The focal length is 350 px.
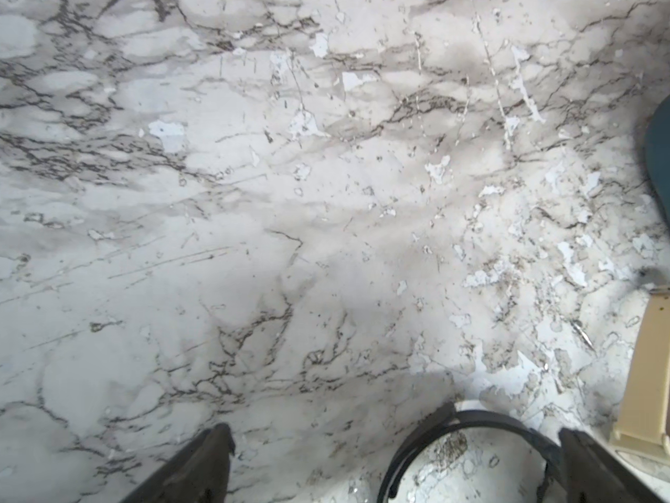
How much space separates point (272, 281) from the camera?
0.160m

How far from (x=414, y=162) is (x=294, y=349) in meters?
0.099

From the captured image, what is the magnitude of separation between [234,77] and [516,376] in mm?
186

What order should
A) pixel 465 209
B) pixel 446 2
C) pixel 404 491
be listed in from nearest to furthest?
pixel 404 491, pixel 465 209, pixel 446 2

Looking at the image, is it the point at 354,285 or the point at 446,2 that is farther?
the point at 446,2

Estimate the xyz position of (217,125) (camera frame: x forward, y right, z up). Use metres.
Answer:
(0.173, -0.052, 0.054)

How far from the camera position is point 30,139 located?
173mm

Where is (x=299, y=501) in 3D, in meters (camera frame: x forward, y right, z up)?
(0.145, -0.013, -0.092)

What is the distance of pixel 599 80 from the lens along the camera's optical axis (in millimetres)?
177

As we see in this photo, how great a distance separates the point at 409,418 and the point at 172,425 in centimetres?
9.4

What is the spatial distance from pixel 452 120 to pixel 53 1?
19.3 centimetres

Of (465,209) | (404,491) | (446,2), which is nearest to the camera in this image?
(404,491)

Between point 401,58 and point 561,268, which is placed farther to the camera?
point 401,58

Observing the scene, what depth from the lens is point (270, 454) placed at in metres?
0.148

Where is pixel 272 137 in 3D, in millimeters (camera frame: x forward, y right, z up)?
(172, -28, 50)

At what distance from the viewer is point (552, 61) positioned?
0.586 feet

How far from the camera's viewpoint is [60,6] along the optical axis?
7.24 inches

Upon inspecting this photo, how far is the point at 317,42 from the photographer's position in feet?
0.593

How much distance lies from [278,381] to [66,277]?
93 mm

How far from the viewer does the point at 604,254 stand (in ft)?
0.524

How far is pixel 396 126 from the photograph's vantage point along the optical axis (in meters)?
0.173

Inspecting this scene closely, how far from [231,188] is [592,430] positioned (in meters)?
0.194

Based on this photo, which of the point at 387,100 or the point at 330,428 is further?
the point at 387,100
